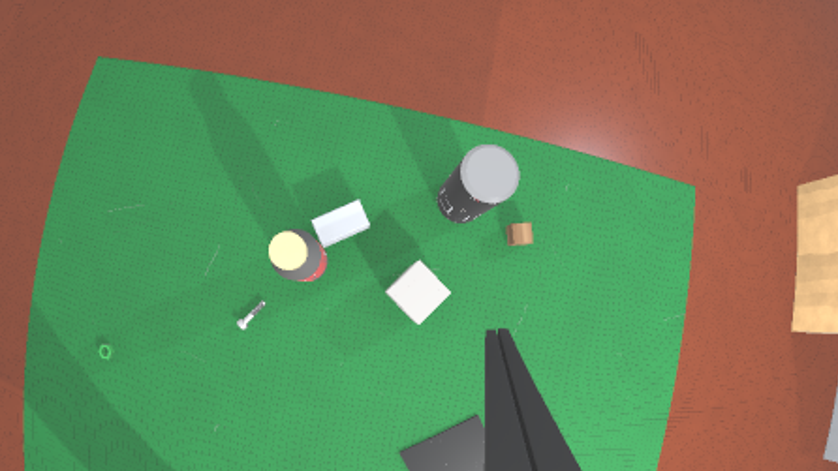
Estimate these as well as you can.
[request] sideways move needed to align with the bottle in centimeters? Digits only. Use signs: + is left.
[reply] 13.0
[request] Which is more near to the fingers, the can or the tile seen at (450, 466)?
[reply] can
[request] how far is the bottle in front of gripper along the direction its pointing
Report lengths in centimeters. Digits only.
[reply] 21.8
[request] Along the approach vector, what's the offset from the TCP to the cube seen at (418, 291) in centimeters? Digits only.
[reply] 30.4
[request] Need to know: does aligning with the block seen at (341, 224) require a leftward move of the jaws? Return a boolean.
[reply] True
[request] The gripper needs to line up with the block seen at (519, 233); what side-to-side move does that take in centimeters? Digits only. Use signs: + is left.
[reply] -7.0
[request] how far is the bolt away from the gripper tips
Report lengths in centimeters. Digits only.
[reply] 40.9
